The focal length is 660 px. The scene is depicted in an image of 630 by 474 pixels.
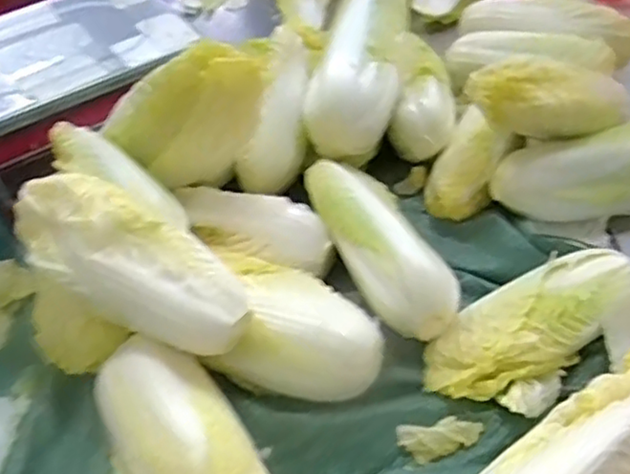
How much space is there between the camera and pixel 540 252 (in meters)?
0.584

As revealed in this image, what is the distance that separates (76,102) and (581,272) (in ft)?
1.683

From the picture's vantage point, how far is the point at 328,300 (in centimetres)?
52.4

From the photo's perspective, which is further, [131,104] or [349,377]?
[131,104]

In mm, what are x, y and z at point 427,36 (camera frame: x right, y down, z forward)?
(161, -285, 945)

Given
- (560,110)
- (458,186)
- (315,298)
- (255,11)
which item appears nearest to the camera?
(315,298)

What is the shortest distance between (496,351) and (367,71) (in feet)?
0.976

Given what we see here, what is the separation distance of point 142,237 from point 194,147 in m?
0.151

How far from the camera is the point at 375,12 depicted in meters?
0.670

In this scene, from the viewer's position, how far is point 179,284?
0.477 meters

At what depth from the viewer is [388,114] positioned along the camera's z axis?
66.5 cm

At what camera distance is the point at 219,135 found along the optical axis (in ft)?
1.984

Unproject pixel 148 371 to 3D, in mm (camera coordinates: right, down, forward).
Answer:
(-117, 95, 468)

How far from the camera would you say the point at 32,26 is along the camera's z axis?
30.83 inches

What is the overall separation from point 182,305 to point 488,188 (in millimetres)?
326

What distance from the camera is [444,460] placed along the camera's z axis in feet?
1.606

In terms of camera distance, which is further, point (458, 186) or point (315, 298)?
point (458, 186)

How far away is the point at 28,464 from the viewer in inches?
19.69

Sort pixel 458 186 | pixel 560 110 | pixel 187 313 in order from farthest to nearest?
pixel 458 186 > pixel 560 110 > pixel 187 313

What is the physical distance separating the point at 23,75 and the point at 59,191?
0.279m

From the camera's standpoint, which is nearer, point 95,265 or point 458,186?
point 95,265

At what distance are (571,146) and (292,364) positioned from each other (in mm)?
342

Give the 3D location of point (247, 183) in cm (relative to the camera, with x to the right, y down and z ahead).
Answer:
(-7.1, -5.6, 68.8)
